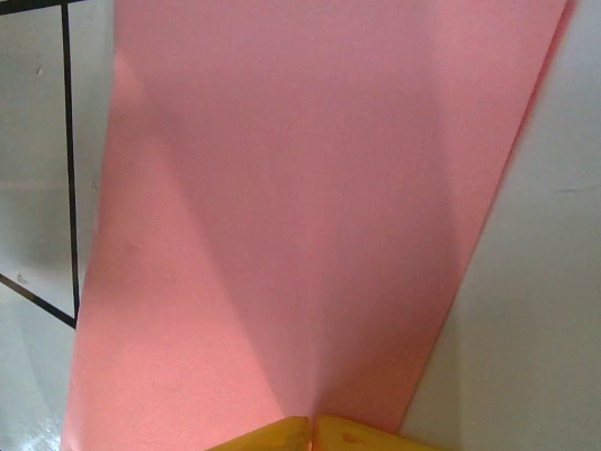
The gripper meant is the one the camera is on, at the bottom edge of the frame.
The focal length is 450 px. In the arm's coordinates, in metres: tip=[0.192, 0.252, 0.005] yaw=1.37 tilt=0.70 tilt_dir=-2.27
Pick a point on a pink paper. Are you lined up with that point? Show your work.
Pink paper: pixel (307, 152)
Spot straight below the gripper: (317, 437)
Gap right in the picture ≈ 0.000 m
Gap up in the picture ≈ 0.058 m
Picture right, in the arm's axes = (cos(yaw), sin(yaw)) = (cos(1.37), sin(1.37)) = (0.199, 0.980)
Picture up, in the arm's axes = (-sin(yaw), cos(yaw)) = (-0.980, 0.199)
Move = gap right * picture right + gap up * picture up = 0.000 * (0.199, 0.980) + 0.058 * (-0.980, 0.199) = (-0.057, 0.012) m
New position = tip + move = (0.192, 0.252) + (-0.057, 0.012) = (0.135, 0.264) m
Distance to move = sqrt((-0.057)^2 + 0.012^2) = 0.058 m
Lined up (within 0.02 m)? 0.058 >= 0.02, so no
